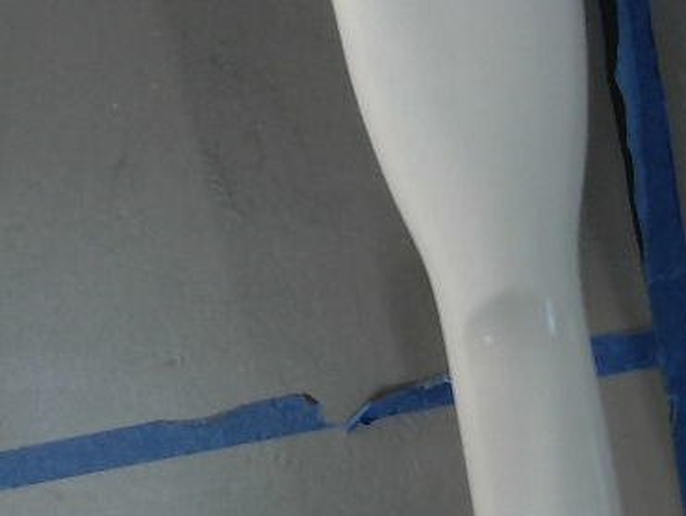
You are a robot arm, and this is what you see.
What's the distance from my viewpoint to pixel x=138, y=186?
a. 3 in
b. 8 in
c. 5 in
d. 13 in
b

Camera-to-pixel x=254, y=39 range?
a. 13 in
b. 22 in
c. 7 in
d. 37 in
c

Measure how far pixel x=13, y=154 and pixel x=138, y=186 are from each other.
1 in

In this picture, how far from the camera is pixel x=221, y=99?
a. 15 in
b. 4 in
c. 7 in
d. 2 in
c

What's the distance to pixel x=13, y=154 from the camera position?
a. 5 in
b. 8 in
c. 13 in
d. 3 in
b

